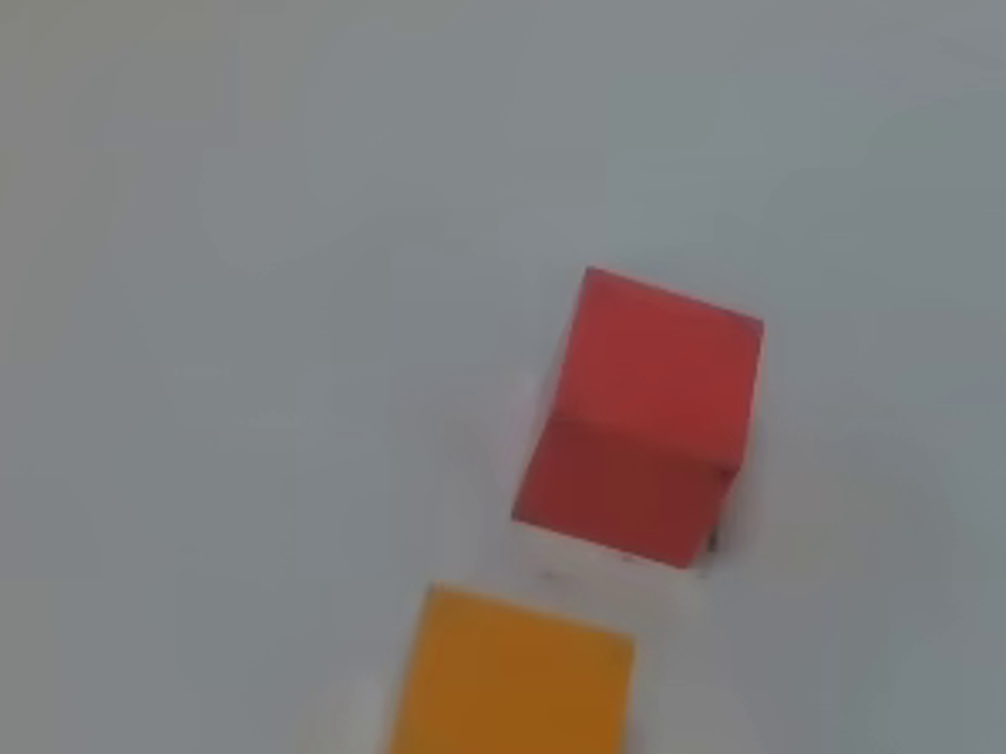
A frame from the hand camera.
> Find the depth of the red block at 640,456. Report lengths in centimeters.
Around 40.4 centimeters.
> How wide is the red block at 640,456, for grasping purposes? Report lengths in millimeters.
Probably around 39 millimeters.
